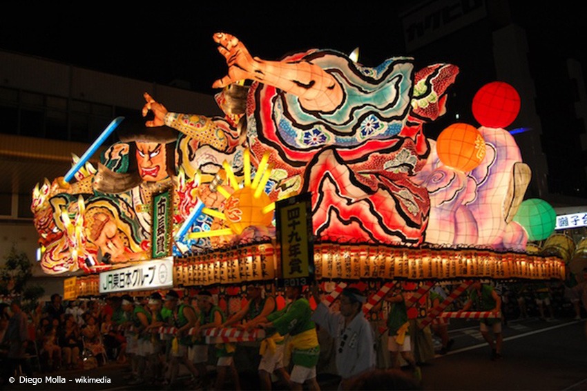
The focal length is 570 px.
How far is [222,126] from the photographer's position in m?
13.9

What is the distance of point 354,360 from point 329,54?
25.6 feet

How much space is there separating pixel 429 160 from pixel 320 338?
556cm

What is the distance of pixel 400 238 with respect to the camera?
10.9 metres

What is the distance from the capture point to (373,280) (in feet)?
32.8

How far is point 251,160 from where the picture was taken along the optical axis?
12461mm

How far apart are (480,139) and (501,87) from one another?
4.08 ft

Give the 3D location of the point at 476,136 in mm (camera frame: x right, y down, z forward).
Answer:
(4144, -1347, 12883)

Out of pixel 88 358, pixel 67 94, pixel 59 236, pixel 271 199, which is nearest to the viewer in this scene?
pixel 271 199

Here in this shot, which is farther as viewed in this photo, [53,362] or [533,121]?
[533,121]

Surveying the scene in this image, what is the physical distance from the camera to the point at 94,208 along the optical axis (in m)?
16.0

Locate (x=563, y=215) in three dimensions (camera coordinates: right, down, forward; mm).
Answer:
(14297, 1062, 30109)

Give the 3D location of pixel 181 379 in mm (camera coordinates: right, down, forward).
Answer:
(-2289, 3784, 11656)

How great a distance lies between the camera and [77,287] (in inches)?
617

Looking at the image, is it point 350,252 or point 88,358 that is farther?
point 88,358

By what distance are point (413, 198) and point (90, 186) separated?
31.2 ft

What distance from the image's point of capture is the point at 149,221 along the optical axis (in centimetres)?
1499

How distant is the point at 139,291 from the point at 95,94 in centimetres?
1551

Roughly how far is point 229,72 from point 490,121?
6446 millimetres

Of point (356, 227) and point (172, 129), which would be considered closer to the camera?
point (356, 227)

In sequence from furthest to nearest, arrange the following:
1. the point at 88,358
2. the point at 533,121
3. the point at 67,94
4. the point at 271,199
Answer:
the point at 533,121, the point at 67,94, the point at 88,358, the point at 271,199

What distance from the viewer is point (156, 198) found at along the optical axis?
44.8 feet

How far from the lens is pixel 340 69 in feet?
39.6
